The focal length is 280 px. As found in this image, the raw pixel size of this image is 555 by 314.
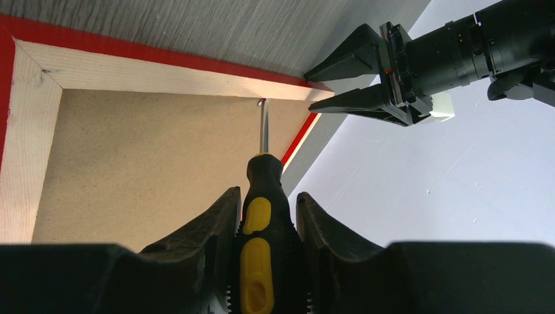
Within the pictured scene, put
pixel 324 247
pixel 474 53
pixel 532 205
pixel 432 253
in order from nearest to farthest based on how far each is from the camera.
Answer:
1. pixel 432 253
2. pixel 324 247
3. pixel 474 53
4. pixel 532 205

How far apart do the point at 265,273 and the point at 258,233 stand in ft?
0.055

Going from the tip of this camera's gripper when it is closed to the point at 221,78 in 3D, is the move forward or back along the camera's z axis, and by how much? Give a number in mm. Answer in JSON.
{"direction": "forward", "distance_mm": 32}

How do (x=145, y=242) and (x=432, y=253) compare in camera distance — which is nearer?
(x=432, y=253)

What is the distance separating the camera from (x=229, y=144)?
0.264m

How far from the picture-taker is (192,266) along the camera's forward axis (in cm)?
6.3

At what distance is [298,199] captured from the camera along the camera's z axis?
129 millimetres

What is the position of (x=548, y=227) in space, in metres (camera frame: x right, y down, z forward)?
(0.502, 0.123, 0.512)

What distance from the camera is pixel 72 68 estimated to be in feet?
0.354

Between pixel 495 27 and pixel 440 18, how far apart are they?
410 millimetres

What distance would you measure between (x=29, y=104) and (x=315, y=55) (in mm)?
252

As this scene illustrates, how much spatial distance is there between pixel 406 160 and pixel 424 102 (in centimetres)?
35.7

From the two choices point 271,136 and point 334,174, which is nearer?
point 271,136

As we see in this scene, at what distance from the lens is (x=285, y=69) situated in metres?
0.268

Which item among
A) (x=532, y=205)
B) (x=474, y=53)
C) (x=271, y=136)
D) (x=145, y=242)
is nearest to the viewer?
(x=474, y=53)

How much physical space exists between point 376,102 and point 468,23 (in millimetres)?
94

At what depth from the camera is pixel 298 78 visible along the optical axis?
0.961 ft

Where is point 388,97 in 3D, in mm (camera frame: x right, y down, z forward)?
(101, -56, 249)

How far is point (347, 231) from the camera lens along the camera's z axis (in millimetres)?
88

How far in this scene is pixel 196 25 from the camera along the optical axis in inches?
6.17

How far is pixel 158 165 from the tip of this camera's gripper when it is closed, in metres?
0.097

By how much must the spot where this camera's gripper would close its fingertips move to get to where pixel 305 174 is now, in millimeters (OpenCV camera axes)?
(80, 15, 534)

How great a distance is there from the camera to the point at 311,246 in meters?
0.091

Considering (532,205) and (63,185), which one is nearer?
(63,185)

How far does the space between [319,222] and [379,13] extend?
0.360 meters

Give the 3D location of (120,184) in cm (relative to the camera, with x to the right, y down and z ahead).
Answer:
(-10.1, 1.6, 18.6)

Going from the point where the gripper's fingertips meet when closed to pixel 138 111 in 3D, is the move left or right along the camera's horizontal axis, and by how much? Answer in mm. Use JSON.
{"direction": "left", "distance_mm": 72}
